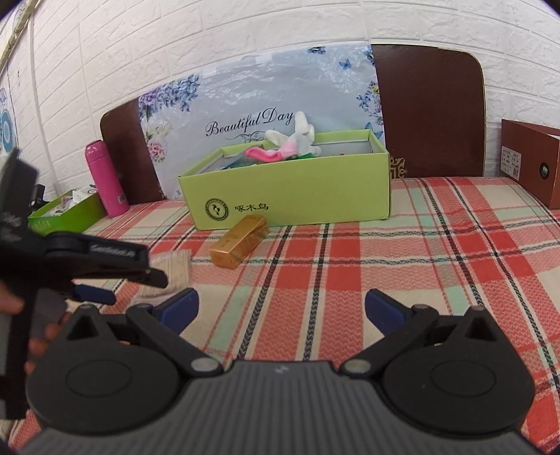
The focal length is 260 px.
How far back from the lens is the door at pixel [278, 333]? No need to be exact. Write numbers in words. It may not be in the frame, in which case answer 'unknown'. unknown
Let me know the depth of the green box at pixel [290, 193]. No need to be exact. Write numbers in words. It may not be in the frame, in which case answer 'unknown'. thirteen inches
